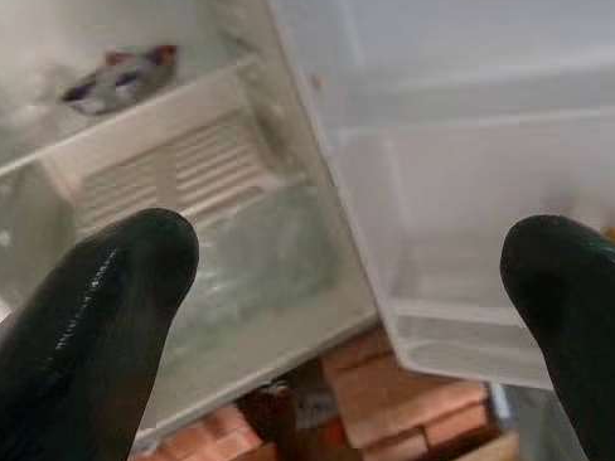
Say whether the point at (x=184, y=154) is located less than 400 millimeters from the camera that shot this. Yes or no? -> No
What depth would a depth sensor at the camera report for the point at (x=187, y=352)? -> 779 millimeters
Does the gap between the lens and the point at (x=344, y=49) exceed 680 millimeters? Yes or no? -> No
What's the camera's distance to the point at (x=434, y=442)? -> 704 millimeters
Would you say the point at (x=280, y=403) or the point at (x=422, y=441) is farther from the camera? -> The point at (x=280, y=403)
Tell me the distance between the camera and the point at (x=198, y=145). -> 749 millimeters
